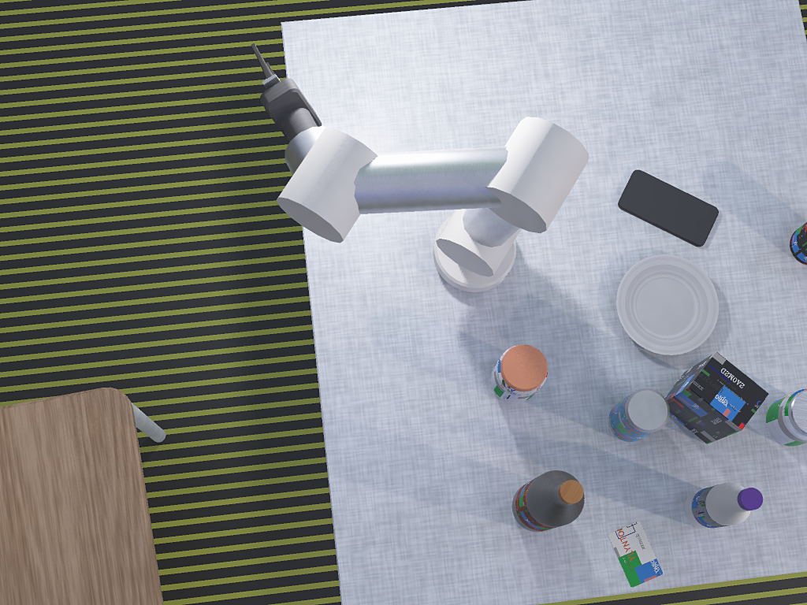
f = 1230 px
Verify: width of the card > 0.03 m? yes
